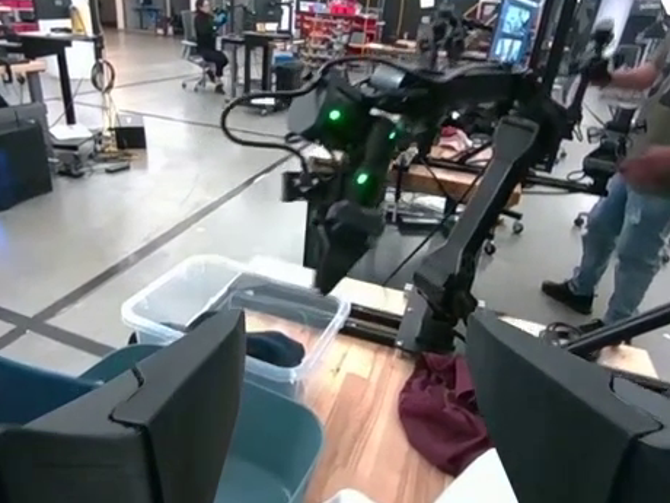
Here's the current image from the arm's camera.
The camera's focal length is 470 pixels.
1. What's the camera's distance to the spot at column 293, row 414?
52 cm
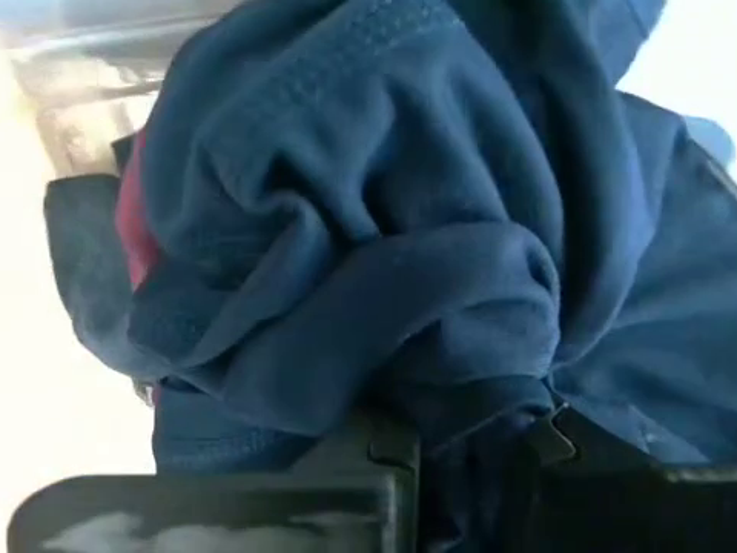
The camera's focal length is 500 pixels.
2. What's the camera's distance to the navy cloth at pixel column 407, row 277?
9 cm
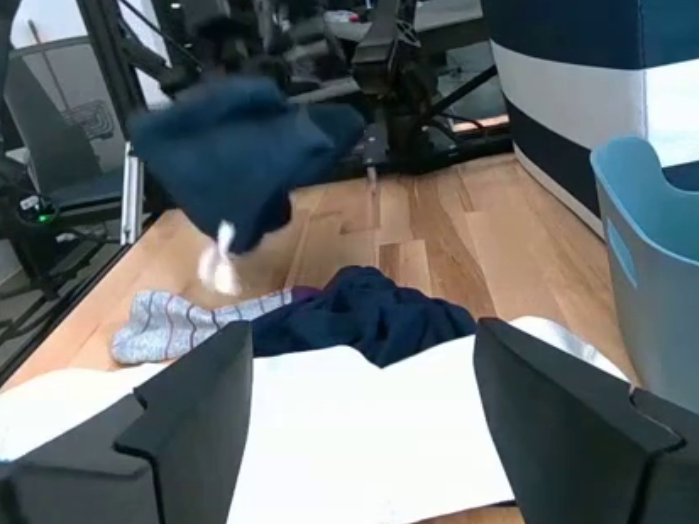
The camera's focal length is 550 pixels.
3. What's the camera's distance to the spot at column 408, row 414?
27 cm
